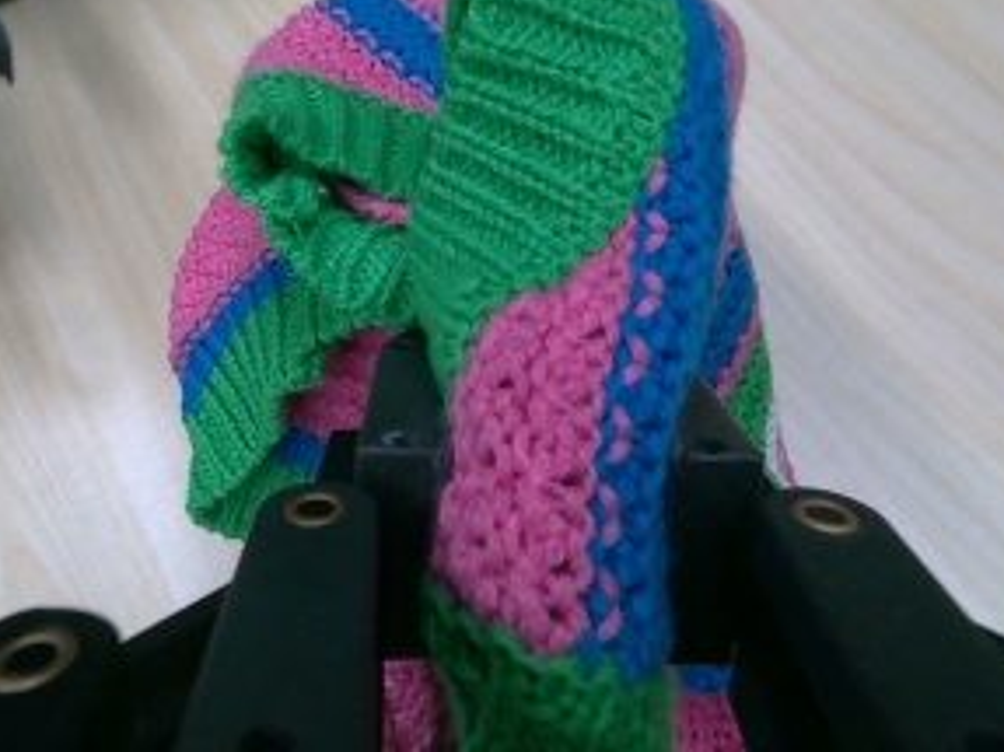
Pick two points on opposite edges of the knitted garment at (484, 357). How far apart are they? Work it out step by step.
True size ~ 9.2 cm
Edges: (182, 389), (760, 328)
Apparent size = sqrt((760 - 182)**2 + (389 - 328)**2) = 581 px
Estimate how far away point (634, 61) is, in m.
0.080
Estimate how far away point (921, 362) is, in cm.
21.3
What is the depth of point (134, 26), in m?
0.292
